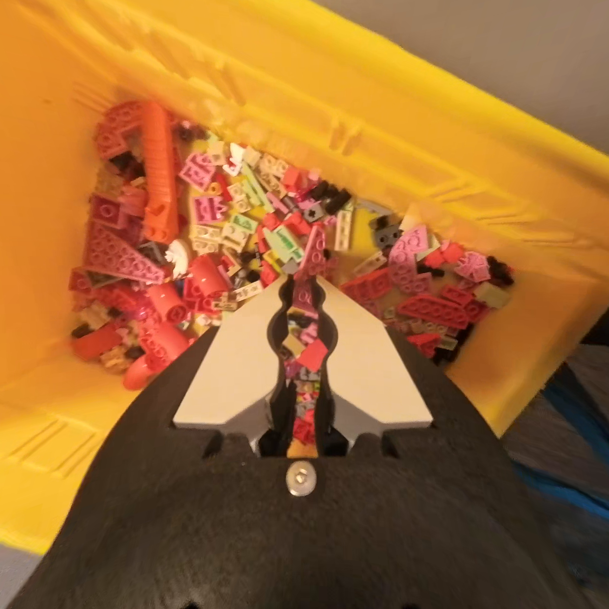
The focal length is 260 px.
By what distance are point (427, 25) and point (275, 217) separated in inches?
5.00

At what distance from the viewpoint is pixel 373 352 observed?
8.5 cm

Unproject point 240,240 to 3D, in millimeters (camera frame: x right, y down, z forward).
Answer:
(-41, -41, 164)

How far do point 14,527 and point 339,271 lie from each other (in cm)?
19.8

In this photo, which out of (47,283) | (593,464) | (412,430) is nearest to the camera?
(412,430)

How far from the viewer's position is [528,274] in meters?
0.152

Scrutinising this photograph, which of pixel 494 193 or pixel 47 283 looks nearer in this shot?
pixel 494 193

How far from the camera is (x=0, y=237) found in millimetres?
124

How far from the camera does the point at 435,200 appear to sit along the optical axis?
0.370ft

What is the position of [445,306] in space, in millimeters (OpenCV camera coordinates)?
(94, 1, 169)

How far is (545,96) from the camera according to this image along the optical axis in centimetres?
14.2

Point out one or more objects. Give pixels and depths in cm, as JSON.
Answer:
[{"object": "studded pink wedge plate", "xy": [314, 253], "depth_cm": 14.9}]

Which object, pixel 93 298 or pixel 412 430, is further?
pixel 93 298

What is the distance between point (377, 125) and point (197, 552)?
10.9 centimetres

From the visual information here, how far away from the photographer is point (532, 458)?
3.383 feet

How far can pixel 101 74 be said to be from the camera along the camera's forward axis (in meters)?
0.132

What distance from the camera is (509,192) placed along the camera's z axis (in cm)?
8.2

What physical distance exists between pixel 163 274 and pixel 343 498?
6.35 inches
